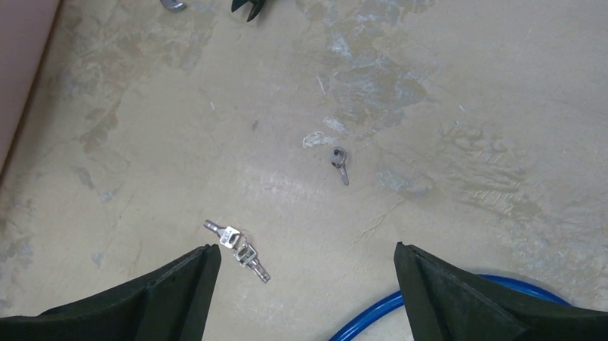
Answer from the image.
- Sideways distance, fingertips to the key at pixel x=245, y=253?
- Probably 60 millimeters to the left.
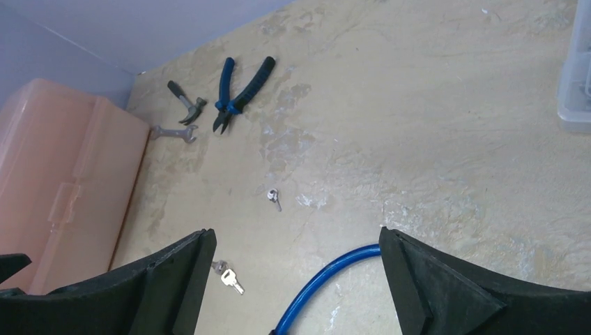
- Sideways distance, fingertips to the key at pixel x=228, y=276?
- Probably 97 millimeters to the left.
